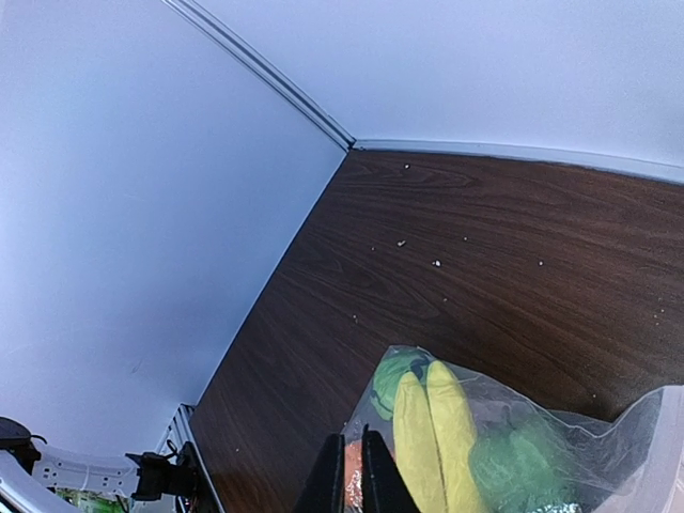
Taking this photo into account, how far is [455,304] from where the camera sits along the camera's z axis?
408 millimetres

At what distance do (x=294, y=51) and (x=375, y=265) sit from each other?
0.396 meters

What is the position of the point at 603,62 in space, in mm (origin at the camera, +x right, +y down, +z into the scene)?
(242, -181, 250)

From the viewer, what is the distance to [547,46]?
280 mm

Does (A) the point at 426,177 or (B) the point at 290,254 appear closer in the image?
(A) the point at 426,177

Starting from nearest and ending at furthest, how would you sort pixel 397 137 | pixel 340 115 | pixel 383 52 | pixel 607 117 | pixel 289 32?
pixel 607 117 → pixel 383 52 → pixel 289 32 → pixel 397 137 → pixel 340 115

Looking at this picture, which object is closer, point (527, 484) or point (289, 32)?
point (527, 484)

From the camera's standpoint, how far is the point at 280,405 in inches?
20.59

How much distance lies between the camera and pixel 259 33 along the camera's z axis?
0.556 m

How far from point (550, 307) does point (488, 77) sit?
273 mm

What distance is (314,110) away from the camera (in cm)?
73.0

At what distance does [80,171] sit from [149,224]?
17.1cm

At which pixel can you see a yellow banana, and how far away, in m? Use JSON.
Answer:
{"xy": [426, 422], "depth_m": 0.253}

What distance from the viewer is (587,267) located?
31.3 cm

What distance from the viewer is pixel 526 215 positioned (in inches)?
15.51

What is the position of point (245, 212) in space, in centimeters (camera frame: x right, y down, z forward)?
(-21.0, -8.6, 72.4)

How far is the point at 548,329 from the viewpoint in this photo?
1.033ft

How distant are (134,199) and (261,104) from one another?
0.316m
